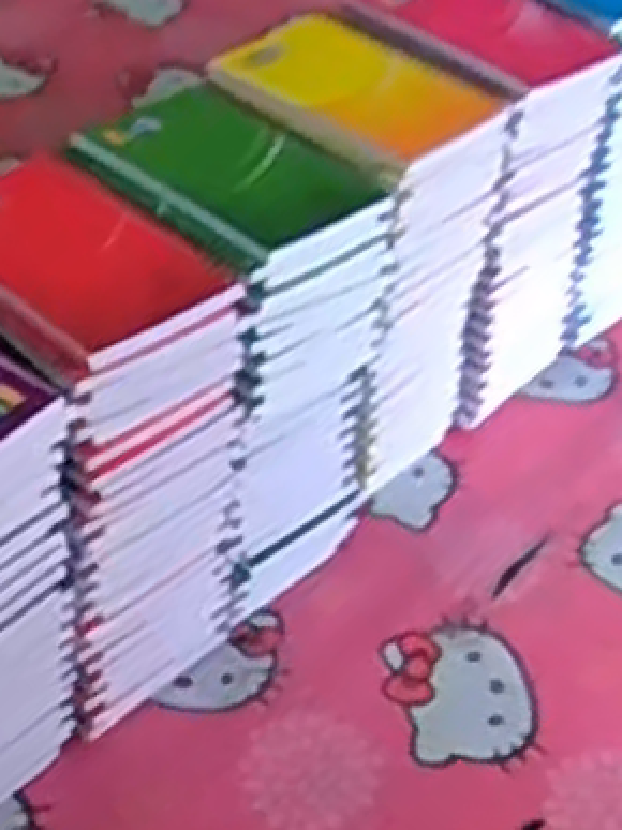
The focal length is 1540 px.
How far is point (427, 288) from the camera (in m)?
0.757
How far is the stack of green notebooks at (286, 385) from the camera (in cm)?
76.6
